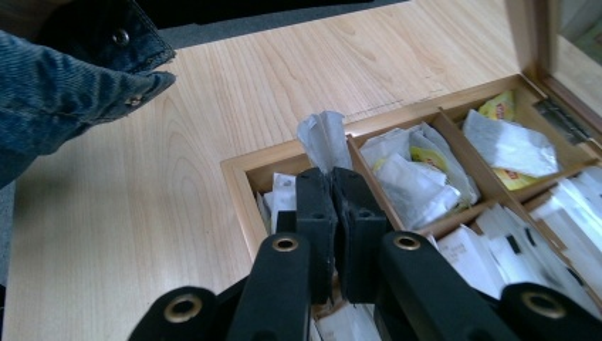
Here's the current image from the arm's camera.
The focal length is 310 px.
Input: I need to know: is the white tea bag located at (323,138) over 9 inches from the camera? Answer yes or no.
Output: No
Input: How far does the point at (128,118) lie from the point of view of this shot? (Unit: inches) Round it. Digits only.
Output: 11
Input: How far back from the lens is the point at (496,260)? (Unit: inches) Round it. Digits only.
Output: 6
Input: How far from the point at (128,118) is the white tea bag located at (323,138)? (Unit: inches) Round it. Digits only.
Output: 10
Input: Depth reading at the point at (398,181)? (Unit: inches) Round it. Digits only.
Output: 7
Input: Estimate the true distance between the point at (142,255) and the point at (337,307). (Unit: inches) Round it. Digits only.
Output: 6
